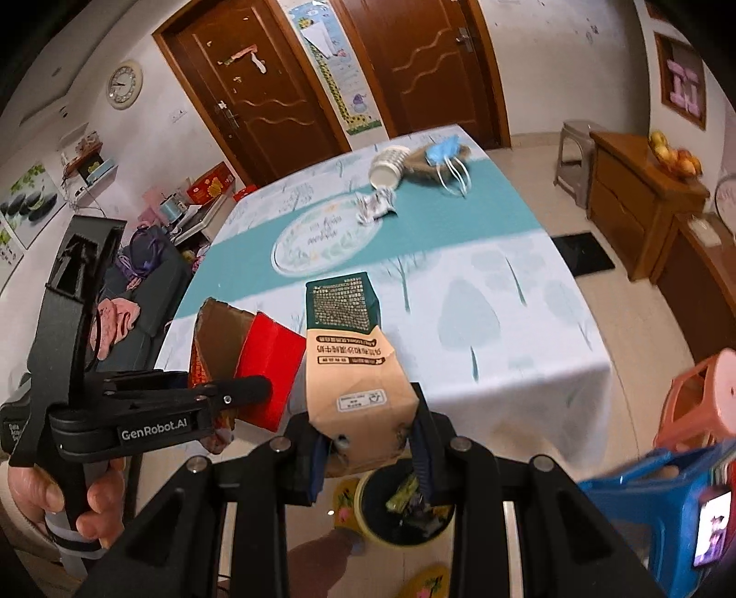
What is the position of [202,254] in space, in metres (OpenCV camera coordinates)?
(-1.297, -0.491, 1.882)

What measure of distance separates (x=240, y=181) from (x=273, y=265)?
206.0 centimetres

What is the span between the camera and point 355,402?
3.76 inches

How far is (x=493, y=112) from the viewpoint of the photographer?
1.572m

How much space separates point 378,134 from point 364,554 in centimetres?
231.7

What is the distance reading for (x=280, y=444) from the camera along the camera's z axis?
7.9 centimetres

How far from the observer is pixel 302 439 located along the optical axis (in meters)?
0.086

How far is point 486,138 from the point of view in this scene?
1.822 meters

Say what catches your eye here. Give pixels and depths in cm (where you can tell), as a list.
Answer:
- pink stool (699, 396)
- yellow trash bin (405, 511): 62.9 cm
- wooden sideboard (644, 203)

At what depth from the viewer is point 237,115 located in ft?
5.409

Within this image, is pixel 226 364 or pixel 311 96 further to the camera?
pixel 311 96

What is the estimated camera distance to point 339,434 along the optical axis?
3.67 inches

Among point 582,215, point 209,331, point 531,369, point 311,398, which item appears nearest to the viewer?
point 311,398

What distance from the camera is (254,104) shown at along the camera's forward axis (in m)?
1.606

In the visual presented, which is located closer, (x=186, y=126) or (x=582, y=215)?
(x=582, y=215)

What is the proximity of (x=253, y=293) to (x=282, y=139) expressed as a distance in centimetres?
210.9

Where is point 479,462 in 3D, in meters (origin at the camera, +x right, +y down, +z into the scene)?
(0.032, 0.042, 0.070)

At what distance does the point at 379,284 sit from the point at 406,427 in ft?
0.797
